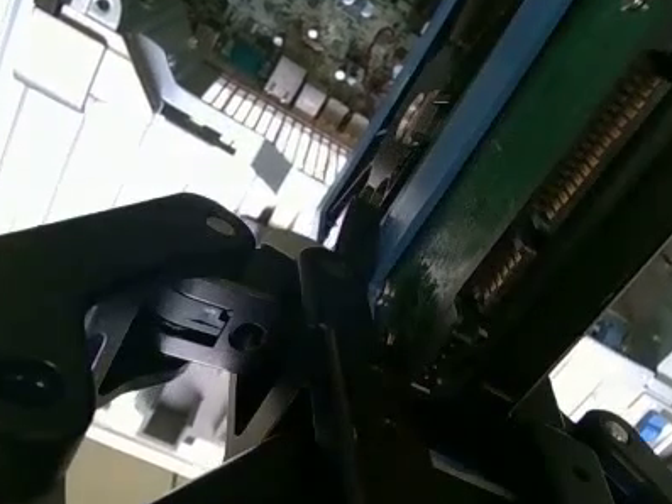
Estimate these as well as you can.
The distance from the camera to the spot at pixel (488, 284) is 102mm.
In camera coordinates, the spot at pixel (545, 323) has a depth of 100mm.
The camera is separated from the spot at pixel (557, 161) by 93mm.
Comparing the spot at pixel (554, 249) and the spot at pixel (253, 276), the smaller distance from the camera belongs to the spot at pixel (554, 249).
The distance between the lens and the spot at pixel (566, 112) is 95mm.
